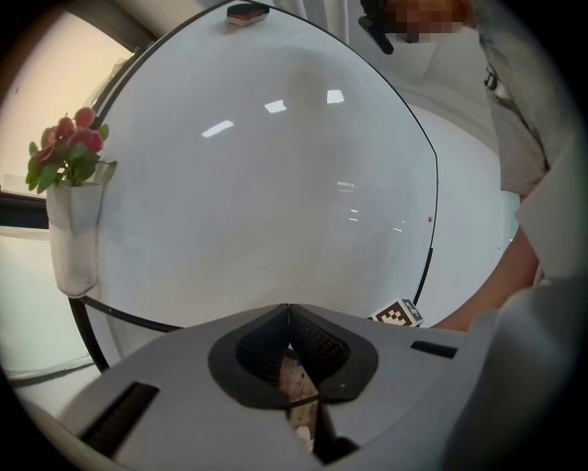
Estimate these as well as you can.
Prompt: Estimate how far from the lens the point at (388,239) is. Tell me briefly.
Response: The point at (388,239) sits about 0.349 meters away.

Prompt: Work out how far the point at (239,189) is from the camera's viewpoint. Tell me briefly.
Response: About 0.186 meters.

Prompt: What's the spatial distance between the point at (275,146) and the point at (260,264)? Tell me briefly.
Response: I'd say 0.189 meters.

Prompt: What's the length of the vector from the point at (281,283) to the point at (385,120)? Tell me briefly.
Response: 0.535 meters

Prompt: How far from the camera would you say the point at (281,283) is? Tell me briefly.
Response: 0.233 meters or so.

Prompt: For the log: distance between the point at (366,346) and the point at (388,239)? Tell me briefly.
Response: The distance is about 0.383 meters.

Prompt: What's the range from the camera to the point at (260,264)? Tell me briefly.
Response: It's 0.213 meters away.

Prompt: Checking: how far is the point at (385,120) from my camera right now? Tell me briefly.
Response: Around 0.302 meters.

